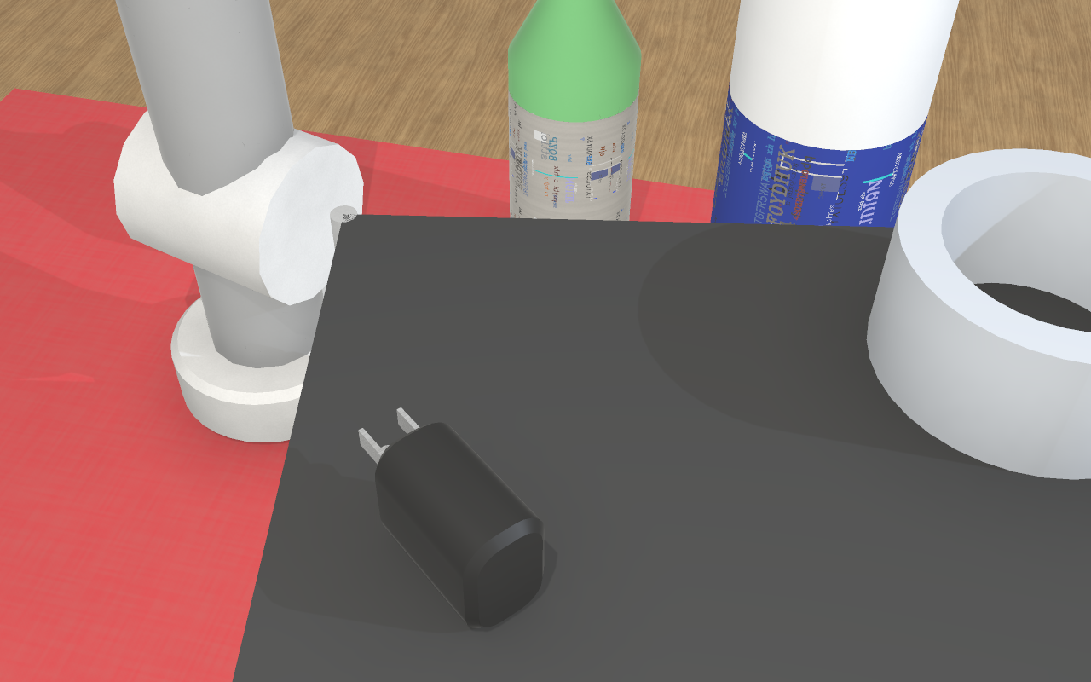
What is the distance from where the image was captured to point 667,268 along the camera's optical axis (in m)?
0.424

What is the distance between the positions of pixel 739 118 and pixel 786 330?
15.3 cm

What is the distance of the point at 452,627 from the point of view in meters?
0.317

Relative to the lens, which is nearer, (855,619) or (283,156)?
(855,619)

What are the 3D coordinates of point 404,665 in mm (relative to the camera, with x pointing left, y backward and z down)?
(37, -309, 84)

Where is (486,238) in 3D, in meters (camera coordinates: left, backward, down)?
(0.022, -0.435, -0.038)

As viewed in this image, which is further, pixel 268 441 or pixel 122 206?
pixel 268 441

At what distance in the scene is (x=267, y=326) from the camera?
0.554m

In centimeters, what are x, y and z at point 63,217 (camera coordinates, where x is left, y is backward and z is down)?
(28.8, -70.9, -7.3)

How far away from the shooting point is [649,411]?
374 mm

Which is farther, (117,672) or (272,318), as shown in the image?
(272,318)

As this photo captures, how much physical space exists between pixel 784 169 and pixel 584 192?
0.131m

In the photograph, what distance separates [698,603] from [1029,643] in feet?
0.288

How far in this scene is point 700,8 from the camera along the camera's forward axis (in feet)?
7.930

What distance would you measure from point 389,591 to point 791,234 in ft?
0.674

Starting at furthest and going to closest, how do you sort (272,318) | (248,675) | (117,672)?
(272,318), (117,672), (248,675)

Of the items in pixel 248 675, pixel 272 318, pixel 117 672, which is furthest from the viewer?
pixel 272 318

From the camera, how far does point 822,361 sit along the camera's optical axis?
1.282 feet

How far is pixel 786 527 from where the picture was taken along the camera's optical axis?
13.48 inches

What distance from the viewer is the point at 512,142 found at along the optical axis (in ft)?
2.029

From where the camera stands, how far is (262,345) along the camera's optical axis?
22.13 inches

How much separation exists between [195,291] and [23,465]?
138 mm

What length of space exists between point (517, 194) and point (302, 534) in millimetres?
330
